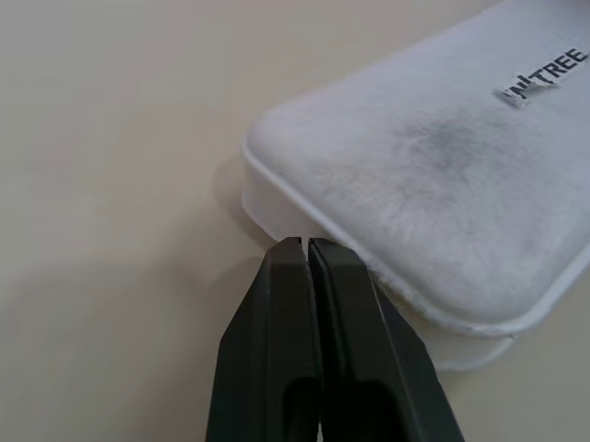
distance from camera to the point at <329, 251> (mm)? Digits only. 85
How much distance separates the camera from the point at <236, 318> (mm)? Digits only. 68
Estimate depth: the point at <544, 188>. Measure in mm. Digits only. 106
